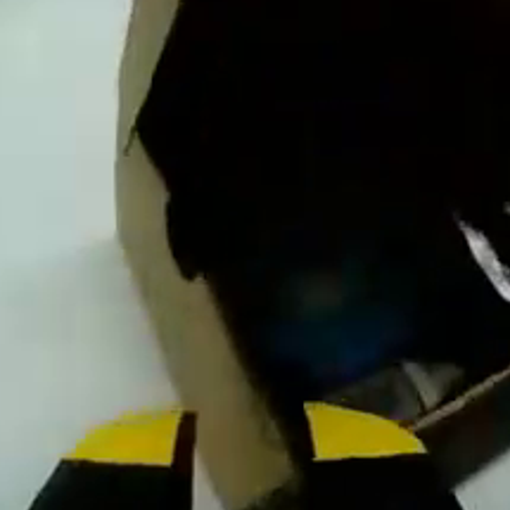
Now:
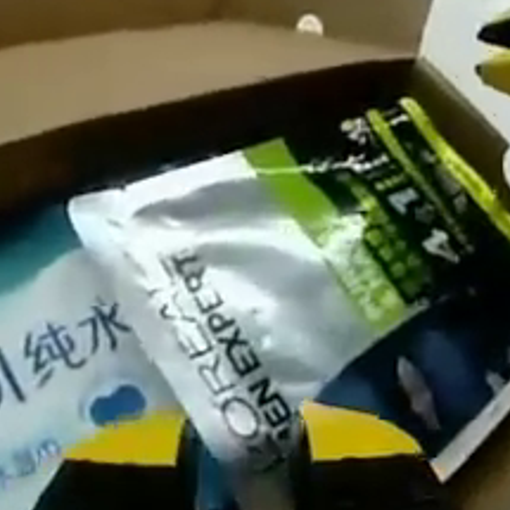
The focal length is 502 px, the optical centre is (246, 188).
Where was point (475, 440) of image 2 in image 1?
out of view
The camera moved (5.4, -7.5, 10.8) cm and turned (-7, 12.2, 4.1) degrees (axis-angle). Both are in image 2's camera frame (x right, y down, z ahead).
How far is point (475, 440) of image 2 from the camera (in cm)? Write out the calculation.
Match in image 1: out of view, so can't triangulate
Estimated depth ≈ 13.3 cm
